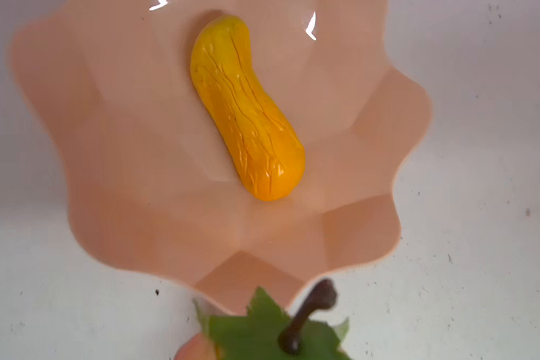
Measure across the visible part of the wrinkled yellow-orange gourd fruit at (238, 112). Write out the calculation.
Actual span: about 4.1 cm
Edges: (215, 123), (271, 98)
Span in the image = sqrt((271 - 215)^2 + (123 - 98)^2) = 61 px
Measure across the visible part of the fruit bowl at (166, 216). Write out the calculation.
Actual span: about 23.1 cm
Edges: (60, 155), (383, 35)
Span in the image = sqrt((383 - 60)^2 + (155 - 35)^2) = 345 px
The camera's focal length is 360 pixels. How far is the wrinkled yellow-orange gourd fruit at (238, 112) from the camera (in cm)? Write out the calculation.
Depth = focal length * actual span / span in the image = 360 * 4.1 / 61 = 24.2 cm
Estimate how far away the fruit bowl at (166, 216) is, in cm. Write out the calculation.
Depth = focal length * actual span / span in the image = 360 * 23.1 / 345 = 24.1 cm
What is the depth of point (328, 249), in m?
0.242
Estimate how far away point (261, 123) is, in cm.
23.2
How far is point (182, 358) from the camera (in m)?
0.078
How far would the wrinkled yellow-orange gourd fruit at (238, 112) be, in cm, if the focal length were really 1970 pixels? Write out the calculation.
Depth = focal length * actual span / span in the image = 1970 * 4.1 / 61 = 132.4 cm
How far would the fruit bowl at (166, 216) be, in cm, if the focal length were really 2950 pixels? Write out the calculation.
Depth = focal length * actual span / span in the image = 2950 * 23.1 / 345 = 197.5 cm
